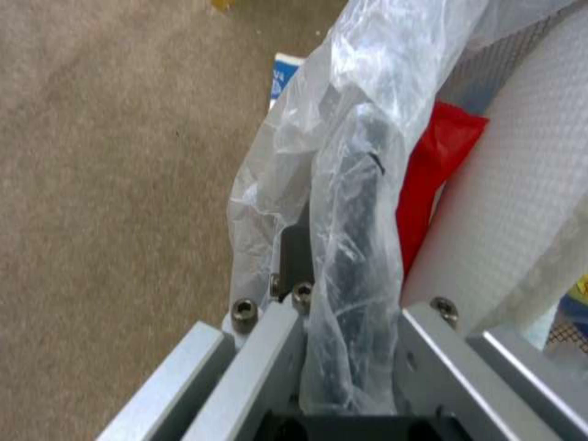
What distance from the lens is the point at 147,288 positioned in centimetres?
36.3

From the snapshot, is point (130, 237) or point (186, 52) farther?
point (186, 52)

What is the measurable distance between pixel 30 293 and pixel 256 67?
0.421m

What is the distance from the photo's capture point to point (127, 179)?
400mm

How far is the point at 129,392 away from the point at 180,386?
31.9cm

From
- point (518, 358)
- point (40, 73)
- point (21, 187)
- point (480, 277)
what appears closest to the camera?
point (518, 358)

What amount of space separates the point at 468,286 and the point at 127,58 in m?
0.520

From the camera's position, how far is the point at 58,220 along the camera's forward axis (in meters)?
0.353

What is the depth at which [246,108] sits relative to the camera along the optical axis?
51.5 centimetres

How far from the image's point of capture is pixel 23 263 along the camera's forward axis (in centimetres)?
32.7

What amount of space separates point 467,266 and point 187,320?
32.2cm

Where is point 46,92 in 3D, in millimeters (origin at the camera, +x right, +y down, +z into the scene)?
(-334, -132, 401)

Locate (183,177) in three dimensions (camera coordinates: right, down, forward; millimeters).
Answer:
(-159, -48, 430)

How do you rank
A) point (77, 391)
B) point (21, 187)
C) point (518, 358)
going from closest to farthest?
point (518, 358) → point (77, 391) → point (21, 187)

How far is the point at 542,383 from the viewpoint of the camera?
0.215ft

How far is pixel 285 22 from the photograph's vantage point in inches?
25.06

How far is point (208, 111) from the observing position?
0.485 m

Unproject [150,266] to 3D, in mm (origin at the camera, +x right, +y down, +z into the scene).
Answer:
(-179, 41, 373)

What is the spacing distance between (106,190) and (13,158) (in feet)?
0.340

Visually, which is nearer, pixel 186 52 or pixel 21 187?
pixel 21 187

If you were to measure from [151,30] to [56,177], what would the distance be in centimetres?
24.7

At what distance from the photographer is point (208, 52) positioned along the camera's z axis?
1.737 feet

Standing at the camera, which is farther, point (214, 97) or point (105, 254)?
point (214, 97)
